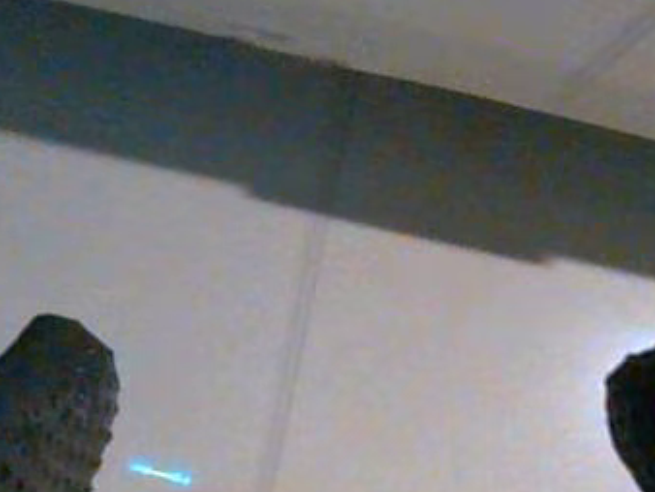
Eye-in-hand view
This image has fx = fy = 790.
Q1. Of the two, point (349, 274) and point (572, 47), which is closest to the camera?
A1. Looks like point (572, 47).

Q2. What's the camera's distance to point (400, 399)? No need to be exact.
A2. It's roughly 25 inches from the lens.

Q3. How far do you reckon point (394, 248) is from point (349, 274)? No need to be exact.
A3. Close to 2 inches.

Q4. If I'm looking through this camera, how far away is point (235, 184)? No need to be exact.
A4. 26 inches, roughly.

Q5. So how far away from us is point (278, 312) in this picture? No need to be exact.
A5. 25 inches.

